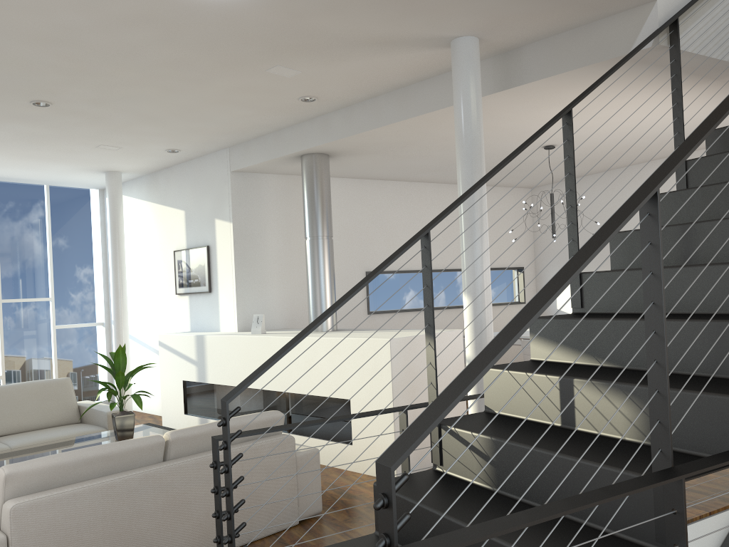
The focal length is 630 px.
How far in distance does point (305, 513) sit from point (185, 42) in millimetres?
2408

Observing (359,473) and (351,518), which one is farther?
(359,473)

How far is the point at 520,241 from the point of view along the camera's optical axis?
698cm

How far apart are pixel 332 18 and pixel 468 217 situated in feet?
3.80

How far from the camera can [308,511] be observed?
10.3ft

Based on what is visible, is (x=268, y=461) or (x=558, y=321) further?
(x=268, y=461)

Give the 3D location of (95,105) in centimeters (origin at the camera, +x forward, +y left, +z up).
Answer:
(404, 172, 118)

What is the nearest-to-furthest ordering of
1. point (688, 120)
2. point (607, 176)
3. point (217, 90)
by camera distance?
point (217, 90) → point (688, 120) → point (607, 176)

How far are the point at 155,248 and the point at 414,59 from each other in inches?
146

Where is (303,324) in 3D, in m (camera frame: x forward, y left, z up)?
(5.63, 0.54, -0.31)

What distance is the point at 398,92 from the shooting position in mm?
4011

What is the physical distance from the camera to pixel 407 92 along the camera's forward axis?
13.0 feet

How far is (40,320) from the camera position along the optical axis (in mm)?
6516

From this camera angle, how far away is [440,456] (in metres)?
2.16

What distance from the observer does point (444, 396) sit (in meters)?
1.14

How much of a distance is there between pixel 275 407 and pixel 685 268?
3089mm

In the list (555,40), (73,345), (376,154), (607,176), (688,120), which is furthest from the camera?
(73,345)

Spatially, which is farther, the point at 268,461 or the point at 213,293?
the point at 213,293

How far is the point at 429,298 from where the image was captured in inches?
85.4

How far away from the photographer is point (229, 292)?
5386 mm

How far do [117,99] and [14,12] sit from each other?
122 centimetres

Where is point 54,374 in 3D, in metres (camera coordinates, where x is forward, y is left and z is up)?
(6.58, 3.23, -0.89)

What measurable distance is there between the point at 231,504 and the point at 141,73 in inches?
104
